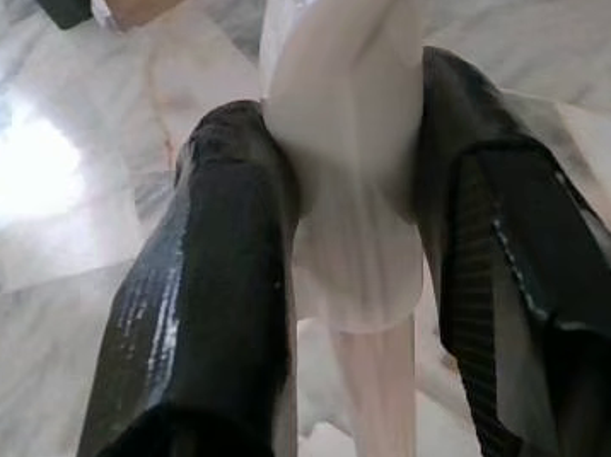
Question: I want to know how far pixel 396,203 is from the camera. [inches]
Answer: I'd say 4 in.

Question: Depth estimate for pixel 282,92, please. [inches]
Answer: 3 in.

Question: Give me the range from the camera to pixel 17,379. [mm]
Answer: Looks like 1150 mm.

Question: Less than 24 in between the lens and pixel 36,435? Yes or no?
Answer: no

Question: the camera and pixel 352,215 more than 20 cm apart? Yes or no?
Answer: no

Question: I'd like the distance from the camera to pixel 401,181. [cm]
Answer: The depth is 9 cm.

